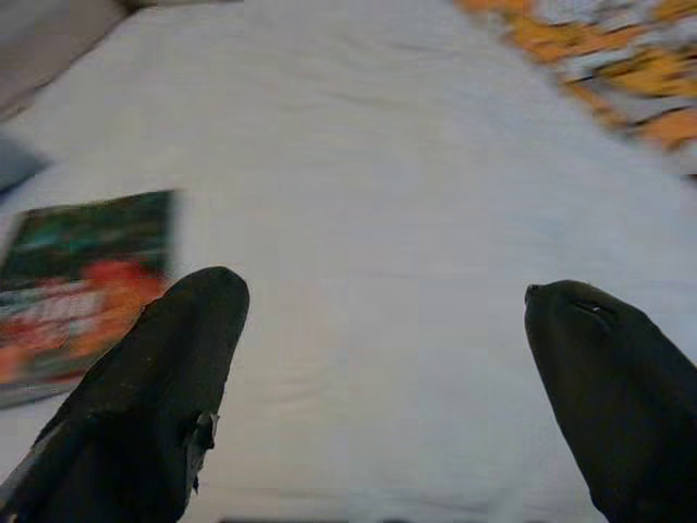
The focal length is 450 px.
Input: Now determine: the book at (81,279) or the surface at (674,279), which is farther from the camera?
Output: The book at (81,279).
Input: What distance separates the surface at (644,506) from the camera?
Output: 0.065 m.
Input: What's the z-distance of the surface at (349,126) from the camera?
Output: 0.557 m.
